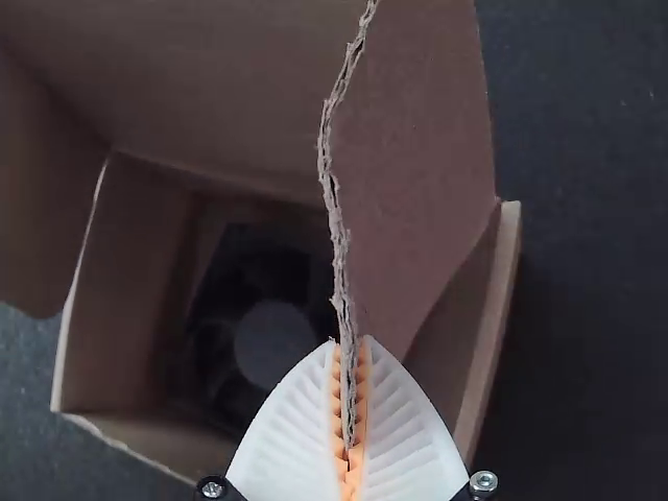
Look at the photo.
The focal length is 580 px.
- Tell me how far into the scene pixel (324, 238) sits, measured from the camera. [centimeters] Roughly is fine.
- Maybe 28 centimeters.
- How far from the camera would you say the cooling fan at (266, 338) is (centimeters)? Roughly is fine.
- Depth: 28 centimeters.
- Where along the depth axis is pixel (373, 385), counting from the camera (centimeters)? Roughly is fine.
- 13 centimeters.
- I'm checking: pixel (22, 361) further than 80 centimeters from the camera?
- nope
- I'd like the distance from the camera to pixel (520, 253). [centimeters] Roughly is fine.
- It's roughly 26 centimeters from the lens.
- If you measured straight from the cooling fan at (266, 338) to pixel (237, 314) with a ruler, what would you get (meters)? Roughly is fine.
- Just about 0.02 meters.
